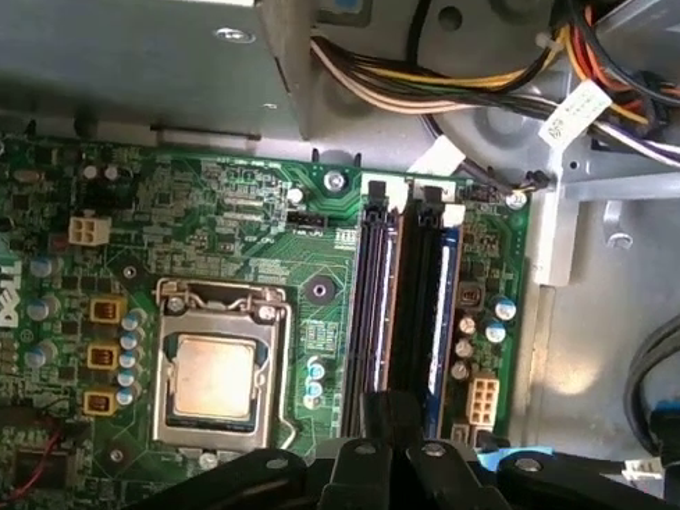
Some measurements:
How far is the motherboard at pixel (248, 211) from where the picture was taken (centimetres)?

Roughly 22 centimetres from the viewpoint.

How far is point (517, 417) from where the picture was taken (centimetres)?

Roughly 24 centimetres from the viewpoint.

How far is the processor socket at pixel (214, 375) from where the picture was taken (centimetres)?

Roughly 22 centimetres from the viewpoint.

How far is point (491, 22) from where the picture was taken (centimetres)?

Roughly 22 centimetres from the viewpoint.

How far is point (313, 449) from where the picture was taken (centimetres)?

Roughly 22 centimetres from the viewpoint.

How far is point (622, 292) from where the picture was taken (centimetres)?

Roughly 24 centimetres from the viewpoint.

